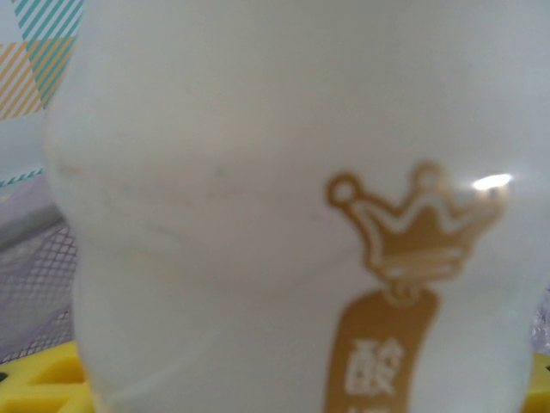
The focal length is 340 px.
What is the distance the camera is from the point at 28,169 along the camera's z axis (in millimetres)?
467

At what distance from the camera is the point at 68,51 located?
16.20 inches

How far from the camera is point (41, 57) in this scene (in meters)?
0.39

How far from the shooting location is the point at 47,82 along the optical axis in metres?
0.42

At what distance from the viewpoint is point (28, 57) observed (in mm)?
384
